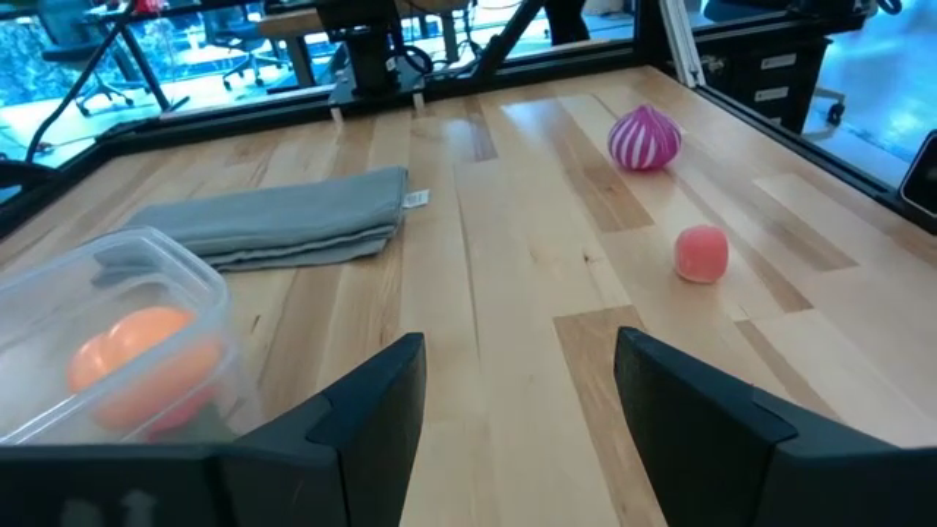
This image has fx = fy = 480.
How far is the orange ball at (700, 253) displaced sideways from the gripper fingers?
A) left: 12 cm
B) right: 12 cm
Answer:
B)
On which side, left or right, of the fingers is the grey cloth at (327, 221)?
A) right
B) left
Answer:
B)
how far till the fingertips are even with the orange ball at (700, 253)
A) 16 cm
B) 24 cm
Answer:
A)
How much reach is still needed along the approach axis to get level with the grey cloth at (327, 221)?
A) 50 cm
B) 96 cm
C) 184 cm
D) 26 cm
Answer:
D)
